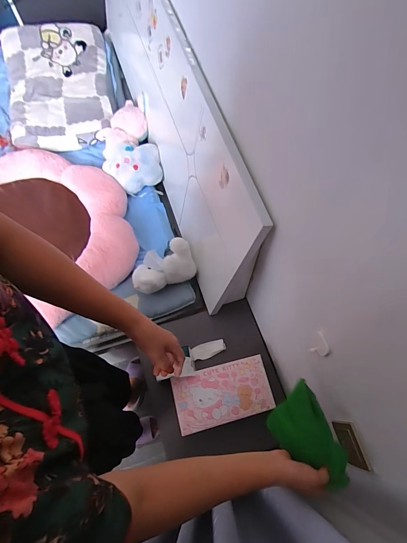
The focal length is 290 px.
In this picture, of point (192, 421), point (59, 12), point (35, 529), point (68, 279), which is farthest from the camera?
point (59, 12)

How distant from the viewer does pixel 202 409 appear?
762 mm

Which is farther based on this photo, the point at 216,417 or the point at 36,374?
the point at 216,417

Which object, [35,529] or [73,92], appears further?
[73,92]

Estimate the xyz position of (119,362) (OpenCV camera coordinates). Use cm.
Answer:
(-36.0, 41.4, 125.2)

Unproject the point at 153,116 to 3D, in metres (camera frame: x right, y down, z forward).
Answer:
(-0.189, -0.615, 1.366)

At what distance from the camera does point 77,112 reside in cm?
144.1

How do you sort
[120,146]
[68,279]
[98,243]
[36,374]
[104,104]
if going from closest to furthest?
[36,374] < [68,279] < [98,243] < [120,146] < [104,104]

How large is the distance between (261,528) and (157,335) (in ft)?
1.61

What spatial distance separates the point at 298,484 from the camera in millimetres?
395

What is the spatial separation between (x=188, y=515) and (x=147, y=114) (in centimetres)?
137.8

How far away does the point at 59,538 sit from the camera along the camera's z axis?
183 millimetres

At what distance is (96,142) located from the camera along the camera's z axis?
1.39m

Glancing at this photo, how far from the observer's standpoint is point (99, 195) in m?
1.17

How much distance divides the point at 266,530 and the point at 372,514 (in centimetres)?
22.6

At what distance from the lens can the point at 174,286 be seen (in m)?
1.03

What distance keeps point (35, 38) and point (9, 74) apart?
20.6 cm

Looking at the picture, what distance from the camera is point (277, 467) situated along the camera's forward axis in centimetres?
39.0

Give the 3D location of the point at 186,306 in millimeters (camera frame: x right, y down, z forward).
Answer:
(-53, 139, 1011)

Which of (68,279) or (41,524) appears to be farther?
(68,279)

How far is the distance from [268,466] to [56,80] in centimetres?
184.5

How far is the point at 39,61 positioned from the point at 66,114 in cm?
41.5

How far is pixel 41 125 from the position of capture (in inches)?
56.34
